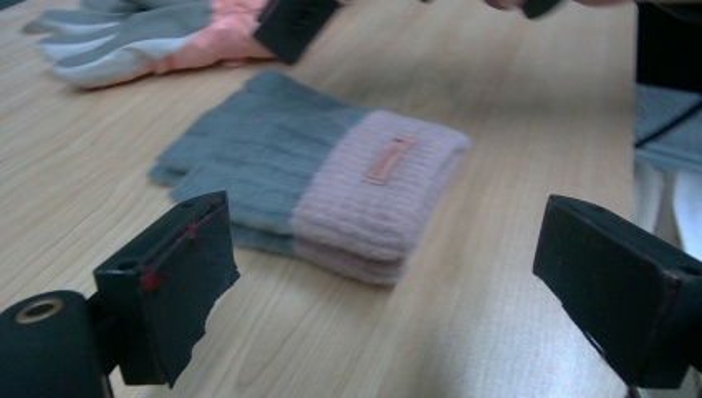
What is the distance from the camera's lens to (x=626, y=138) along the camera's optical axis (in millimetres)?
211

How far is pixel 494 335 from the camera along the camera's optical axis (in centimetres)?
14.2

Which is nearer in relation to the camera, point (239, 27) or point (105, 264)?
point (105, 264)

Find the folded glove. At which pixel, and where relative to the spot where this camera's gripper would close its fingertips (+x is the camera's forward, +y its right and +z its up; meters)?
(320, 188), offset (0.046, -0.023, 0.012)

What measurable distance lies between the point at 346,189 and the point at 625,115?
0.19m

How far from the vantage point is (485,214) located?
0.592 ft

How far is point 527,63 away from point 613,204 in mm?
137

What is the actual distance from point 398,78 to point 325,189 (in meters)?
0.14

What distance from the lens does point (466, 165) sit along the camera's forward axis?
204 millimetres

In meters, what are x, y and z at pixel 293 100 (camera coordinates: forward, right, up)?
(0.230, -0.037, 0.063)

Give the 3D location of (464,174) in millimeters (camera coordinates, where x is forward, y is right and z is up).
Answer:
(199, 63, 14)

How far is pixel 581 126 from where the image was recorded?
0.721 feet

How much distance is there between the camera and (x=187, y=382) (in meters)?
0.14

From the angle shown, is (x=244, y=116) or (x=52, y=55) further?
(x=52, y=55)

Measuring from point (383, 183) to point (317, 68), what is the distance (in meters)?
0.16

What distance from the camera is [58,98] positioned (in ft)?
0.89

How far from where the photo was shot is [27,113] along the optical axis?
0.853 ft

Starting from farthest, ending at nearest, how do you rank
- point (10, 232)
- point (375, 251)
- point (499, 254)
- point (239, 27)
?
point (239, 27) → point (10, 232) → point (499, 254) → point (375, 251)
